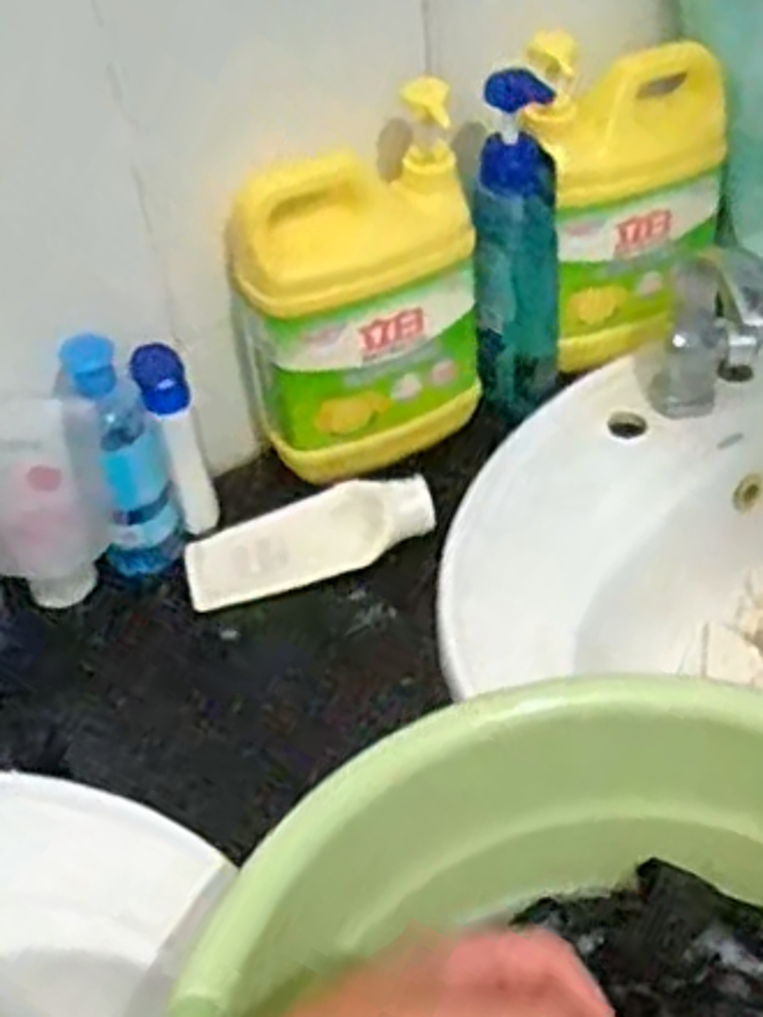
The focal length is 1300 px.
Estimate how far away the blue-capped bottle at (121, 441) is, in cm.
77.3
